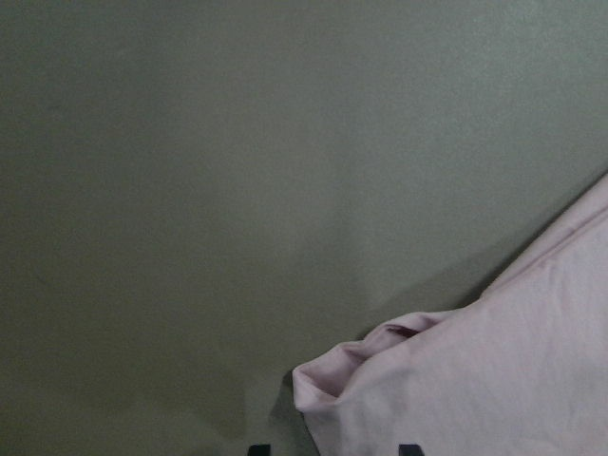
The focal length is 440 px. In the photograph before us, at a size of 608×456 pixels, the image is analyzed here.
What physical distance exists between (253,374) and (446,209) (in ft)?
0.353

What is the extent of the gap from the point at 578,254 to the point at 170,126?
187 millimetres

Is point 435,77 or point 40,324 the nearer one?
point 40,324

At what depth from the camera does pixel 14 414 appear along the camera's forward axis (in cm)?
16.2

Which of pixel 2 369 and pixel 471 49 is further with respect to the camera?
pixel 471 49

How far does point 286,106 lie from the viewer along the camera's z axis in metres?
0.184

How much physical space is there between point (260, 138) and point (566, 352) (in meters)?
0.164

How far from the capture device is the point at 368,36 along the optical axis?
19.1cm

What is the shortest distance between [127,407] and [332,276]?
0.309ft

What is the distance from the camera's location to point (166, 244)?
17.4 centimetres

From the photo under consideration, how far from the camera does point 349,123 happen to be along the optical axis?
0.618ft

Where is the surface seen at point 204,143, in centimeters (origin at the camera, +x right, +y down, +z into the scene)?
(-4.0, -3.5, 17.8)

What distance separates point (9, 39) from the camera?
0.169 metres

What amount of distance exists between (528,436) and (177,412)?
5.90 inches

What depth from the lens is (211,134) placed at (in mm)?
179

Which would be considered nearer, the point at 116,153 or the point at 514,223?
the point at 116,153

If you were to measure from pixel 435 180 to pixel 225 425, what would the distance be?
5.27 inches

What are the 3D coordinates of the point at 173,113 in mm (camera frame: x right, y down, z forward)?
(-52, -47, 177)

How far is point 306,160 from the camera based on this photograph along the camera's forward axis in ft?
0.606

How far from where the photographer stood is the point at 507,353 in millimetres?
192

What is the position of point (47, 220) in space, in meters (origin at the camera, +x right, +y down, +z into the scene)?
(-0.098, -0.004, 0.168)
